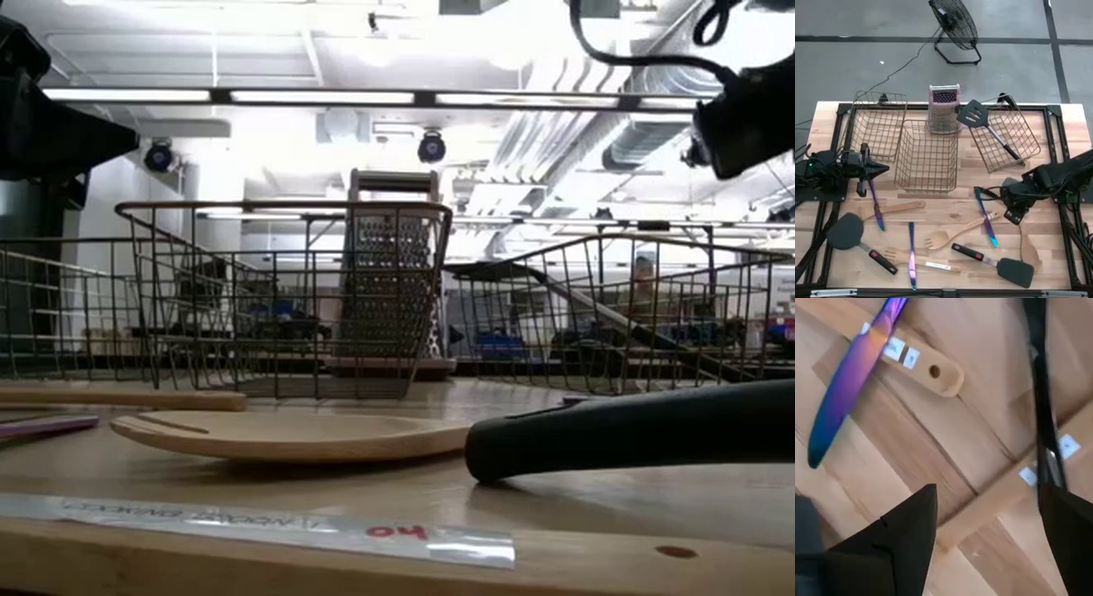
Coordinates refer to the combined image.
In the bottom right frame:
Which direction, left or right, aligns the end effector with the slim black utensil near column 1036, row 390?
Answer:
Looks like right.
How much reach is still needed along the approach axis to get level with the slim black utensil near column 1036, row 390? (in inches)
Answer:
It's 2.8 inches.
